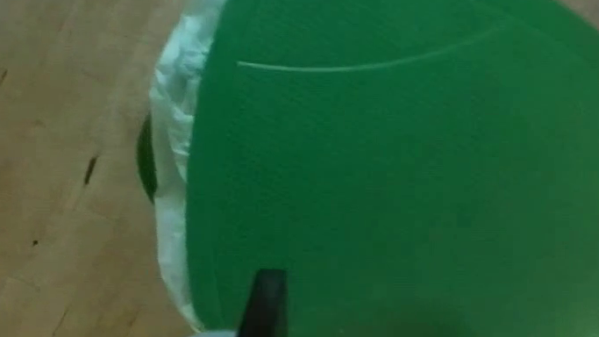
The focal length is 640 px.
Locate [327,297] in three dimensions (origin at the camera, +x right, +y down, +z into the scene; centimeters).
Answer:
(1.2, 5.6, 27.7)

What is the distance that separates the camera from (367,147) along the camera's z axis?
27.4 centimetres

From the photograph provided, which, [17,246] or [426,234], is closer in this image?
[426,234]

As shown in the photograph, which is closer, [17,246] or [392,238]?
[392,238]

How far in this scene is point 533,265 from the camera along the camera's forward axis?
0.279m

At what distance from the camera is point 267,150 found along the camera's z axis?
0.880 ft

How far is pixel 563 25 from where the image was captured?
0.278 m

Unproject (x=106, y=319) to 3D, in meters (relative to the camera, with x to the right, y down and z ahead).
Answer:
(-0.148, 0.116, 0.495)

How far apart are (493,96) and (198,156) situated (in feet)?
0.418

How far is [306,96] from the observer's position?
0.270m

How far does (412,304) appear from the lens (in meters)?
0.280

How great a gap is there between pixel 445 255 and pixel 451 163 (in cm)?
4.1

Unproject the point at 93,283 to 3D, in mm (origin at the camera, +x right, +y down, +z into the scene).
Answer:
(-154, 87, 488)

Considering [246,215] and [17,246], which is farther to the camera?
[17,246]

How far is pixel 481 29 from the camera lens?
27.6 cm

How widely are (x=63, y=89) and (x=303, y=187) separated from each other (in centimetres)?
25.6

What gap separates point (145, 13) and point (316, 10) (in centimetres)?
22.4

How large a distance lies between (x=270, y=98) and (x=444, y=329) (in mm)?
127

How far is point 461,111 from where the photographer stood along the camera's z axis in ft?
0.906

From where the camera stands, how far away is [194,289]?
0.262 meters
